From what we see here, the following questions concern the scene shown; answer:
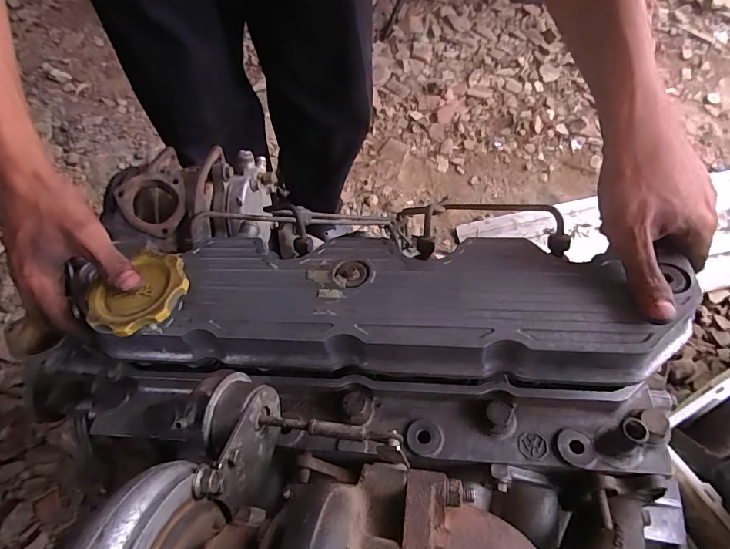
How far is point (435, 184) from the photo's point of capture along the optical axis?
1.204m

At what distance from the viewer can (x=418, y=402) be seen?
35.5cm

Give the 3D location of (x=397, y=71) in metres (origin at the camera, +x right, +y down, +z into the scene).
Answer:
(0.102, -0.631, 1.354)

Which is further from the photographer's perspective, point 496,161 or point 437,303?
point 496,161

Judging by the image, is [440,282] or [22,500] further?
[22,500]

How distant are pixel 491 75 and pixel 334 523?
142.3 centimetres

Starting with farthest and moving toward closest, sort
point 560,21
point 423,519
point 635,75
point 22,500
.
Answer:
point 22,500
point 560,21
point 635,75
point 423,519

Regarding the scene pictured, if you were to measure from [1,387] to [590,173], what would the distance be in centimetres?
152.1

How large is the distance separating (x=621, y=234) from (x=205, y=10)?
57.5 cm

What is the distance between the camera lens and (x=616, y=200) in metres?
0.287

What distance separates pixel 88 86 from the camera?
50.46 inches

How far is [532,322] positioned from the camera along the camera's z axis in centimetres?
29.3

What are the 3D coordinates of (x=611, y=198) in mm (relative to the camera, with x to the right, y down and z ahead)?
(165, -51, 290)

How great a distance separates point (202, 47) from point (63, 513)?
878 millimetres

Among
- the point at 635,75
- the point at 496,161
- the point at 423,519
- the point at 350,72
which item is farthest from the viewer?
the point at 496,161

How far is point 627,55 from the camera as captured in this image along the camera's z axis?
0.272 metres

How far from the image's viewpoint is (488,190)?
1.190 m

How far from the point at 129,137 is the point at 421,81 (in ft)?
2.822

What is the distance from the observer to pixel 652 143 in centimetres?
27.2

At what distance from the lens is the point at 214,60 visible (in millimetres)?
614

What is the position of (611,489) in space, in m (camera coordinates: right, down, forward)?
(0.174, 0.152, 0.308)

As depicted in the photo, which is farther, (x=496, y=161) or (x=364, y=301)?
(x=496, y=161)

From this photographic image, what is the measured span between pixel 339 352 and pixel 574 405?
18.8cm
